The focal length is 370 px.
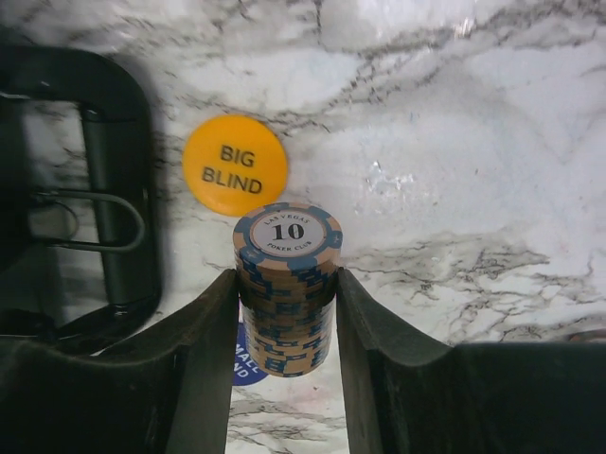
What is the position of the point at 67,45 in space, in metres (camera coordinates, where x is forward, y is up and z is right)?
(0.154, 0.077, -0.100)

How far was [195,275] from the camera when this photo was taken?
0.663 ft

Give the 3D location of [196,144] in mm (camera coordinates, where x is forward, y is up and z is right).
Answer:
(169, 39, -50)

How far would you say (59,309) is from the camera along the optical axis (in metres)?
0.204

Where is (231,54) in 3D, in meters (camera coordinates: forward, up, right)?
(0.156, 0.074, -0.031)

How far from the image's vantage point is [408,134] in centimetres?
17.1

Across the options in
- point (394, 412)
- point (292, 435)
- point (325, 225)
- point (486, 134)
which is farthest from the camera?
point (292, 435)

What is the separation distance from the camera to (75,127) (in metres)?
0.167

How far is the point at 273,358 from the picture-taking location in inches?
5.95

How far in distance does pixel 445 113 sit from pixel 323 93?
5.6 cm

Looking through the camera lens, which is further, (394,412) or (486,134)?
(486,134)

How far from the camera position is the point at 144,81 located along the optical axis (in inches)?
6.31

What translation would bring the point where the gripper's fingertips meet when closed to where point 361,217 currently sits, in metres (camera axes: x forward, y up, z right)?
(0.039, 0.026, 0.034)

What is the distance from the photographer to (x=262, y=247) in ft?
0.422

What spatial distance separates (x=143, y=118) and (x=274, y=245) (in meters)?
0.083

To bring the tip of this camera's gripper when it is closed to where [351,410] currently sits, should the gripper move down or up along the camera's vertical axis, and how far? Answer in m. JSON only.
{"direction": "down", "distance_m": 0.028}

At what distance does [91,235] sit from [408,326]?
0.151 meters

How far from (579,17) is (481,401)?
0.605 ft

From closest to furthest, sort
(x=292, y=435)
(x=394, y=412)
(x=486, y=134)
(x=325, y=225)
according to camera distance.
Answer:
(x=394, y=412), (x=325, y=225), (x=486, y=134), (x=292, y=435)

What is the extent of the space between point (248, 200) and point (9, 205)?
97 millimetres

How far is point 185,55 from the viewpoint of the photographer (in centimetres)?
15.6

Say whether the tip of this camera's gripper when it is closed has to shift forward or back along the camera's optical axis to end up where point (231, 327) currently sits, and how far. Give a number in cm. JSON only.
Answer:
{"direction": "back", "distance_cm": 3.4}

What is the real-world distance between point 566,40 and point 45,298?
265 mm

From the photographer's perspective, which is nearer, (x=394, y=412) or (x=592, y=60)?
(x=394, y=412)

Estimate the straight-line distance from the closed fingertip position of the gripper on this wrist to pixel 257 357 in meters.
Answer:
0.039

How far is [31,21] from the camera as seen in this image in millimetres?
150
